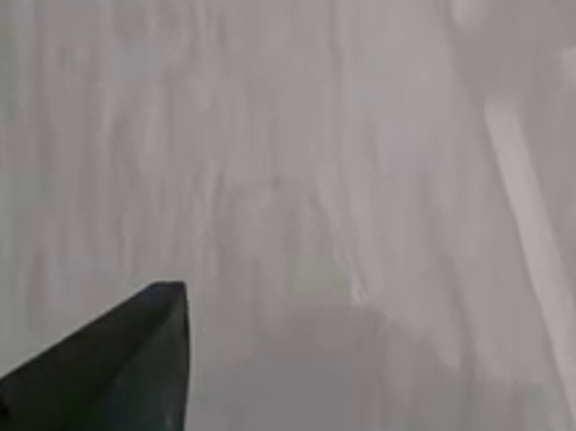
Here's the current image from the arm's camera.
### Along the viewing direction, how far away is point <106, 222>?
It's about 22.6 centimetres away.

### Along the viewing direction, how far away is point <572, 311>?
It's about 21.9 centimetres away.

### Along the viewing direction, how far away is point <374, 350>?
It's about 21.9 centimetres away.

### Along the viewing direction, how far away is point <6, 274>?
It's about 22.4 centimetres away.

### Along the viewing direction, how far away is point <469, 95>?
It's about 22.8 centimetres away.

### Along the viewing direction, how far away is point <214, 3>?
It's about 23.4 centimetres away.

